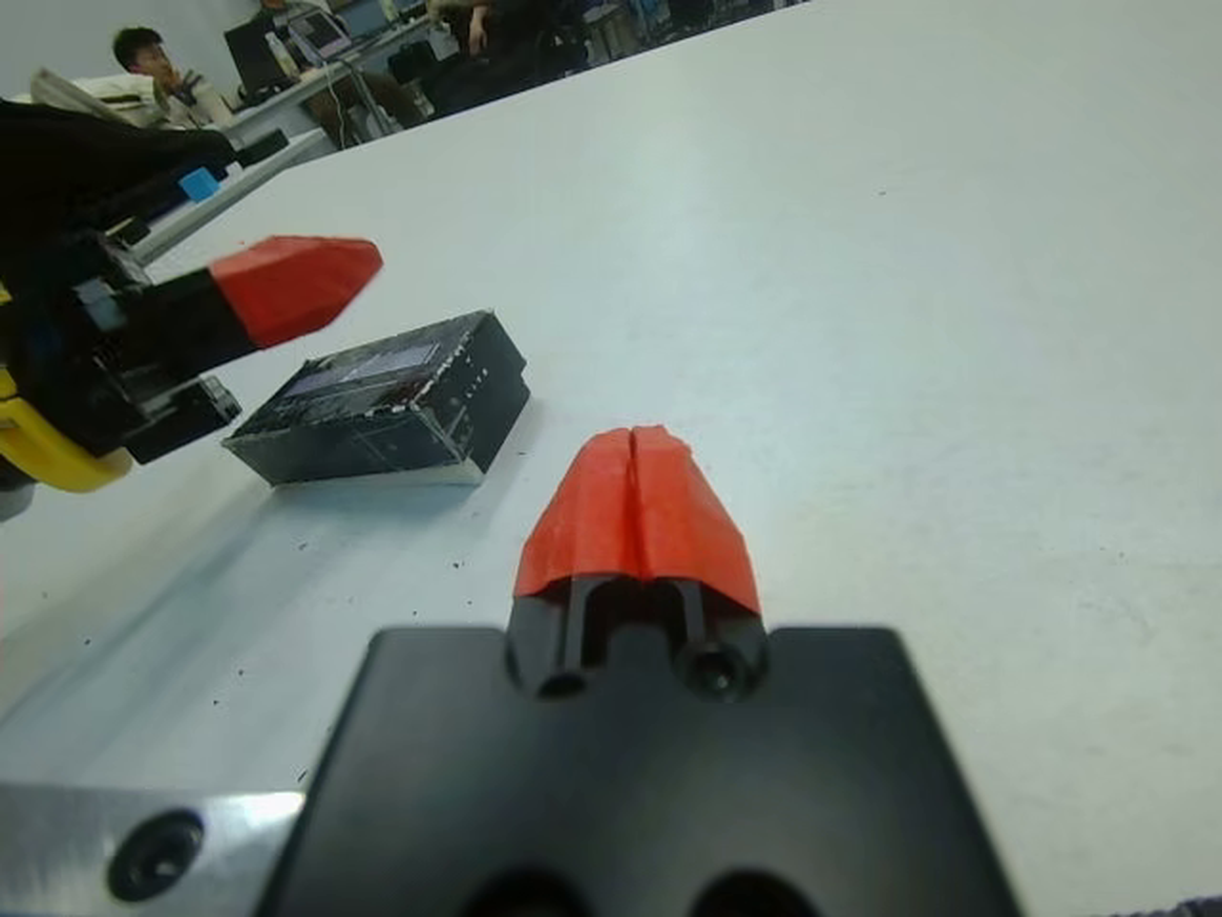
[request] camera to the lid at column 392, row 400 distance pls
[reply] Approximately 18.6 cm.
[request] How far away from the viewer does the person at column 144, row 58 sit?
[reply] Approximately 174.2 cm.
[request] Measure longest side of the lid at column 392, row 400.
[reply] Approximately 12.0 cm.
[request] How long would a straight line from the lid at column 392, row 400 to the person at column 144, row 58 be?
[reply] Approximately 253.7 cm.
